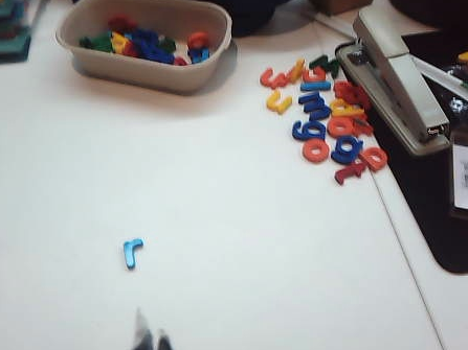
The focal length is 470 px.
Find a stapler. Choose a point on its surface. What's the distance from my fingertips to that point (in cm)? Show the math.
Where the fingertips would meet: pixel (153, 345), depth ≈ 9.6 cm
Stapler: pixel (376, 62), depth ≈ 47.3 cm
Ahead = object depth - fingertip depth = 47.3 - 9.6 = 37.7 cm
Right of the fingertips ≈ 18.6 cm
Down from the fingertips ≈ -13.5 cm
Straight-line distance = sqrt(ahead^2 + right^2 + down^2) = sqrt(37.7^2 + 18.6^2 + (-13.5)^2) = 44.2 cm
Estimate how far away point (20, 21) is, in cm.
57.9
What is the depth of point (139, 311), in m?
0.368
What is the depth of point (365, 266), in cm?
37.9
